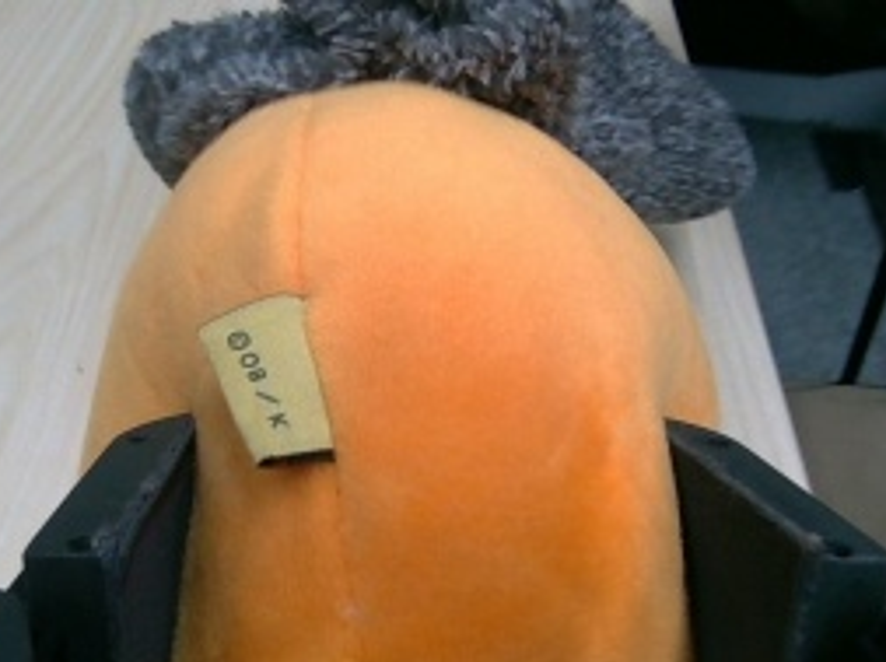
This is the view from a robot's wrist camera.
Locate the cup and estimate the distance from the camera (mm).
This photo doesn't show any cup.

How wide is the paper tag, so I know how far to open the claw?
10 millimeters

